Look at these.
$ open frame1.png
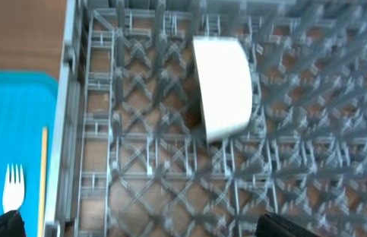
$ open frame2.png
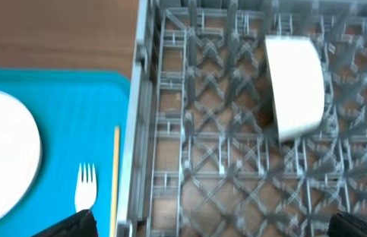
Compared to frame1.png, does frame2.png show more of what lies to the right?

No

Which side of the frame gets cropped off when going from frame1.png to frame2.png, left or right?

Right

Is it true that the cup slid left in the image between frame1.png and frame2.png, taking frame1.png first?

No

